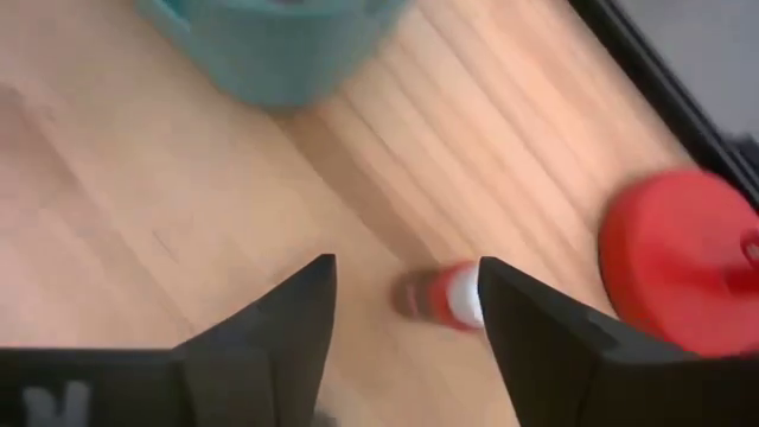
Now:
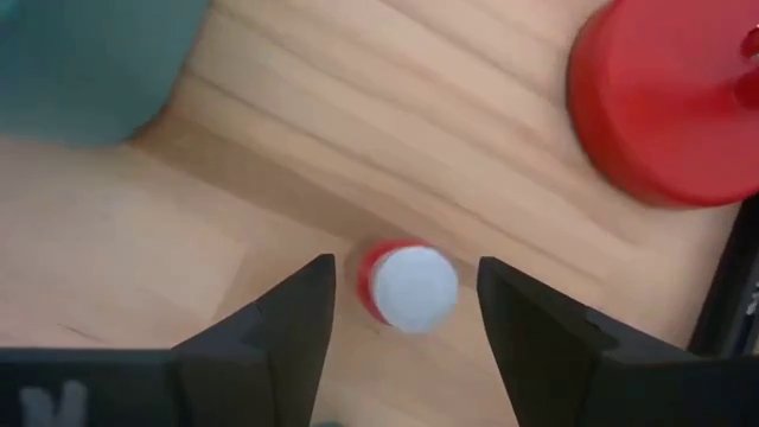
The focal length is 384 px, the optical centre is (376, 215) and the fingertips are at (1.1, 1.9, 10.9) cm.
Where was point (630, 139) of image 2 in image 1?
[644, 283]
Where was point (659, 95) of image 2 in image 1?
[673, 257]
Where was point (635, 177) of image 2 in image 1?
[639, 315]
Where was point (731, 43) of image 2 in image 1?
[733, 236]
